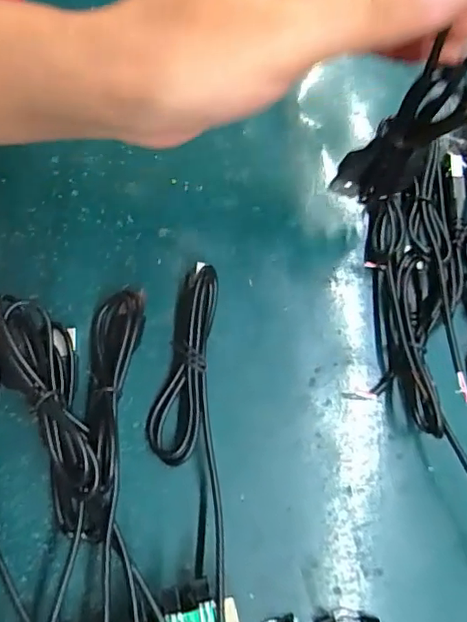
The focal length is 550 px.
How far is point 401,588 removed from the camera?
0.25 meters

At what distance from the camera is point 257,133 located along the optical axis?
28.3 centimetres

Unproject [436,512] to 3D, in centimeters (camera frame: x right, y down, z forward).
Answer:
(7.8, 7.3, 25.6)

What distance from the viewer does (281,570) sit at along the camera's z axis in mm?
244

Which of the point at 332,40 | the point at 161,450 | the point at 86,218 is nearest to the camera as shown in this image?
the point at 332,40

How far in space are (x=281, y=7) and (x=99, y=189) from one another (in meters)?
0.15

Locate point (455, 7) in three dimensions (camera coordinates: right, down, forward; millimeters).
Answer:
(68, -92, 155)

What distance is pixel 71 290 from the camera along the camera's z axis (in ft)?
0.84

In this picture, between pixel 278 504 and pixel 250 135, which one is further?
pixel 250 135

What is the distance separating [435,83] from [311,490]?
0.17m

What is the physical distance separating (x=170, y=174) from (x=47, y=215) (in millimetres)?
66

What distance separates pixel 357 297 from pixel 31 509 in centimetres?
16.6

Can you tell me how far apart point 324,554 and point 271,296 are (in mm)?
101

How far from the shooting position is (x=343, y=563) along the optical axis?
0.25m

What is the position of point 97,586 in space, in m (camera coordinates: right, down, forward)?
(-0.053, 0.098, 0.236)

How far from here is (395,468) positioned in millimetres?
257

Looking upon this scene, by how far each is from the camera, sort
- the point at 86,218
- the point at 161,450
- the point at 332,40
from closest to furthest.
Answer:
the point at 332,40 < the point at 161,450 < the point at 86,218

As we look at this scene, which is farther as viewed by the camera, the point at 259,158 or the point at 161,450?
the point at 259,158

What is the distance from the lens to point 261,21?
0.15 m

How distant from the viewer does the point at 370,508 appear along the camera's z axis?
0.831ft

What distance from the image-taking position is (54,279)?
25.6 centimetres
